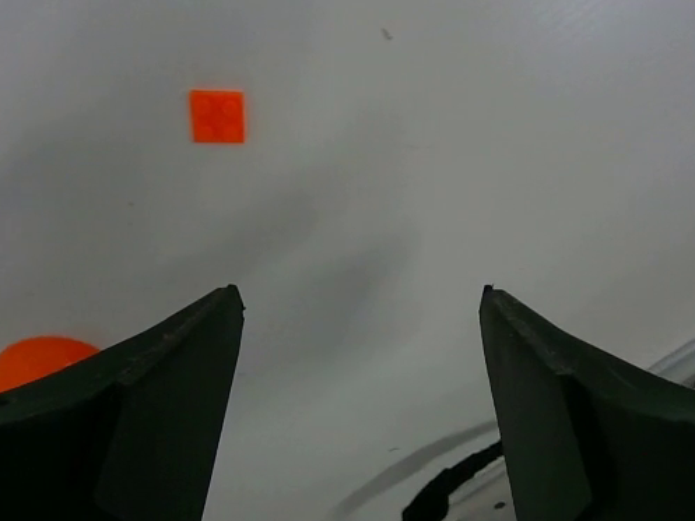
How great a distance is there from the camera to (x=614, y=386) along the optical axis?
78 millimetres

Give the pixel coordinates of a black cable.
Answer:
[438,499]

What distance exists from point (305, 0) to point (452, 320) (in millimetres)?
136

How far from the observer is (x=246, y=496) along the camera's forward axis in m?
0.279

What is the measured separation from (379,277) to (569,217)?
0.077 meters

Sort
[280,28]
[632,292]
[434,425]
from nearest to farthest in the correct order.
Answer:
[280,28] < [632,292] < [434,425]

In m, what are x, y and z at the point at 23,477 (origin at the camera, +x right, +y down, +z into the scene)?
(-0.036, 0.024, 0.064)

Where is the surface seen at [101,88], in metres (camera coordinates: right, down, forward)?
(-0.073, -0.051, 0.164)

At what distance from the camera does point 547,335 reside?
10.3 centimetres

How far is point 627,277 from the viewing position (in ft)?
0.741

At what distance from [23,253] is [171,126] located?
7.0 cm

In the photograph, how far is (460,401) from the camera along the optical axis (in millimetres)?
257

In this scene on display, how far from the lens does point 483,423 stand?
0.881ft

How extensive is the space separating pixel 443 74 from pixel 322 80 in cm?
3.9

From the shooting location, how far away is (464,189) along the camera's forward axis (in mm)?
195

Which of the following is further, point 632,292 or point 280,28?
point 632,292

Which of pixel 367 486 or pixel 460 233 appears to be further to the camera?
pixel 367 486

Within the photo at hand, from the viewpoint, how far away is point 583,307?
233mm
